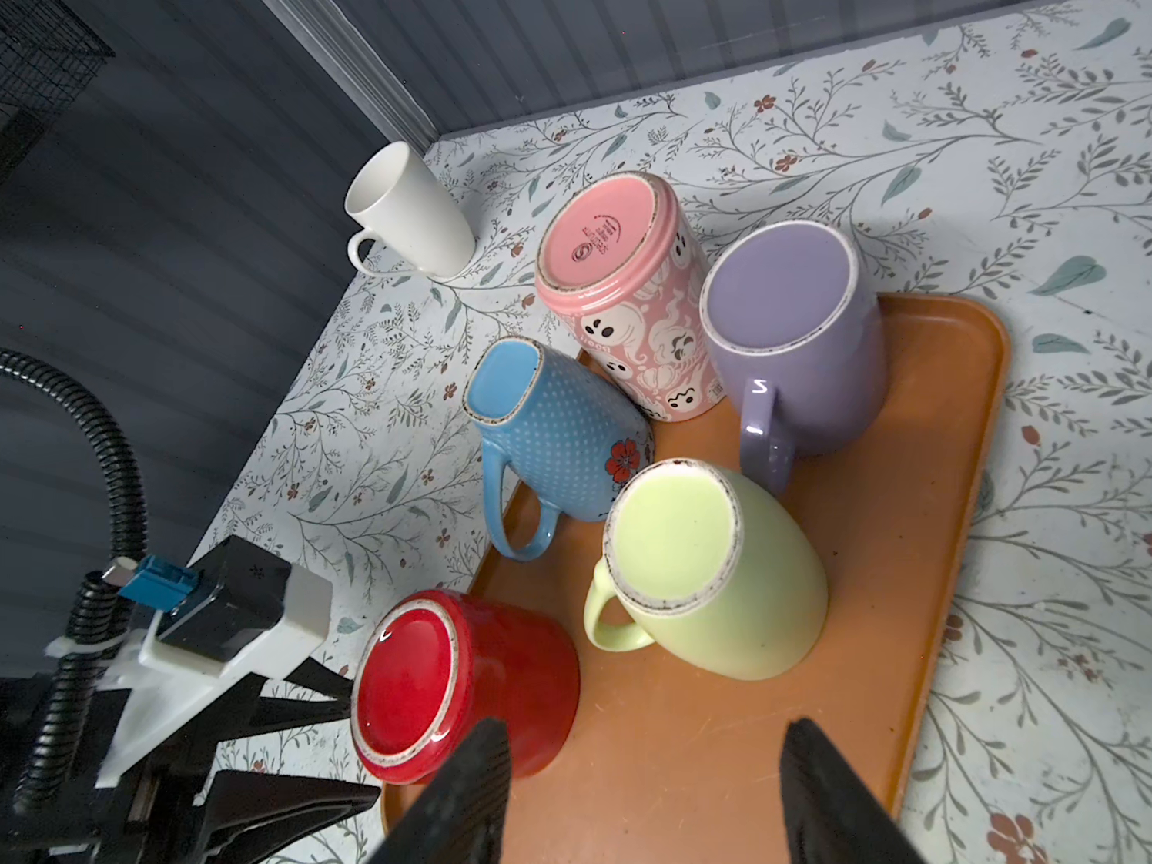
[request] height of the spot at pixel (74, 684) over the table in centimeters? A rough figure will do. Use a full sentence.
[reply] The spot at pixel (74, 684) is 19 centimeters above the table.
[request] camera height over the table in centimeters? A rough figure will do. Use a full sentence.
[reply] The camera is 28 centimeters above the table.
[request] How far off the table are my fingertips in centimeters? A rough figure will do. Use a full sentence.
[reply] The fingertips are 18 centimeters off the table.
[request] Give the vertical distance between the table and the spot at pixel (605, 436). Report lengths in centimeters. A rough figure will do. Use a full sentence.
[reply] The spot at pixel (605, 436) is 5 centimeters above the table.
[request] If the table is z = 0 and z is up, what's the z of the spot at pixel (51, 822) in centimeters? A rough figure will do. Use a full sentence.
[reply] Relative to the table, the height of the spot at pixel (51, 822) is 17 centimeters.
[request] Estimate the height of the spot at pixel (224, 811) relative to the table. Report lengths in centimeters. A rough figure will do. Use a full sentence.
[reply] Relative to the table, the height of the spot at pixel (224, 811) is 13 centimeters.
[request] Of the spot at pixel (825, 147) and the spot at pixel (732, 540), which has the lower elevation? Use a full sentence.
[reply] Of the spot at pixel (825, 147) and the spot at pixel (732, 540), the spot at pixel (825, 147) is lower.
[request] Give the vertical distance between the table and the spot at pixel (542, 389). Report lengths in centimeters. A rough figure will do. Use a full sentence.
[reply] The spot at pixel (542, 389) is 10 centimeters above the table.
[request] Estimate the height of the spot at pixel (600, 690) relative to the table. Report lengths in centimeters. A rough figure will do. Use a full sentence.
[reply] Measured up from the table, the spot at pixel (600, 690) is at 0 centimeters.
